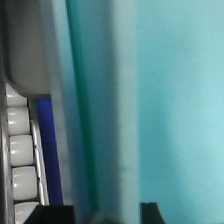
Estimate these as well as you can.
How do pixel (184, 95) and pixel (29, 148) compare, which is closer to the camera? pixel (184, 95)
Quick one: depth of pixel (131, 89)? 0.076m
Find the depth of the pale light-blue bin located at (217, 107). 0.210m
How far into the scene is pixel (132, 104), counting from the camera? 0.077m
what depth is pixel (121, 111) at 0.075m
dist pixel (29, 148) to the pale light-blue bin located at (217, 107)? 0.218m
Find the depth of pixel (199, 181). 0.205m
